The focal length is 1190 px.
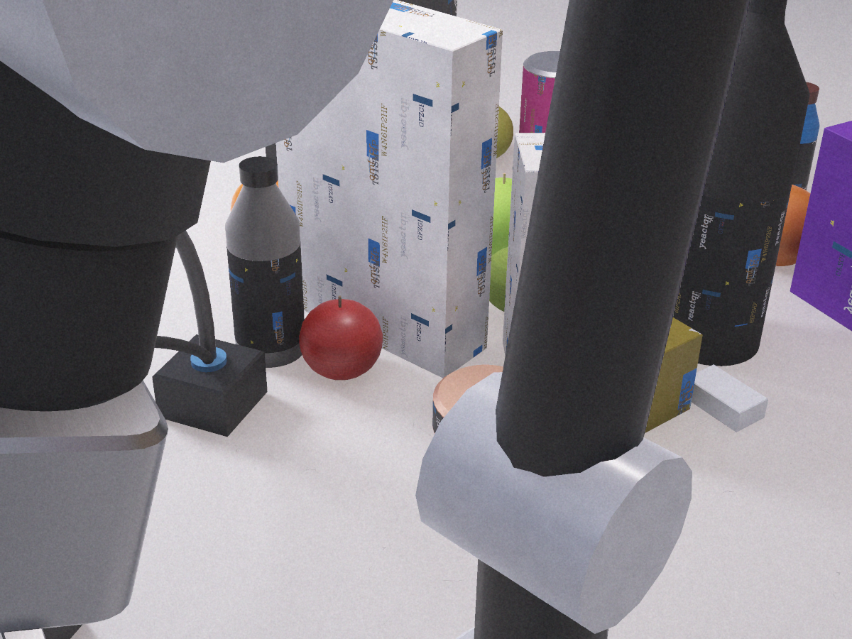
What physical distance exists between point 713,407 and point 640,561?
39.2 cm

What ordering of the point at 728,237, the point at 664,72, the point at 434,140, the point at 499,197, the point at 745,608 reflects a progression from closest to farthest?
the point at 664,72 → the point at 745,608 → the point at 434,140 → the point at 728,237 → the point at 499,197

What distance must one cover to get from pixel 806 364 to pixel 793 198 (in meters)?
0.18

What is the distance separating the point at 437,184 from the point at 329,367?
0.570ft

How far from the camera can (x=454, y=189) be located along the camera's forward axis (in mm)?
898

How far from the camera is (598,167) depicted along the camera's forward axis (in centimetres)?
48.8

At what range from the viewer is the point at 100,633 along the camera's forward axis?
0.75 metres

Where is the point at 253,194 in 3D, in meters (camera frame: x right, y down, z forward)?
(-0.135, -0.098, 0.929)

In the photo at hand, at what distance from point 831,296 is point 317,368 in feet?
1.54

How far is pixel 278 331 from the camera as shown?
3.219ft

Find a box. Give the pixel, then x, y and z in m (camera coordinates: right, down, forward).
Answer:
[405,187], at (-0.016, -0.103, 0.921)

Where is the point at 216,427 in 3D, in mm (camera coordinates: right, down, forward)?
(-161, 83, 916)

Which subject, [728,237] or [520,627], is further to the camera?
[728,237]

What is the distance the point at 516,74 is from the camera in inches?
61.64

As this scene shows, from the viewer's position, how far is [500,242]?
111.9 cm

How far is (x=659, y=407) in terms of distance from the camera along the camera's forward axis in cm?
92.6

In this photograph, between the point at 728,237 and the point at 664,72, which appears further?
the point at 728,237

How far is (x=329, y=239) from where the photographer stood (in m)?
1.01
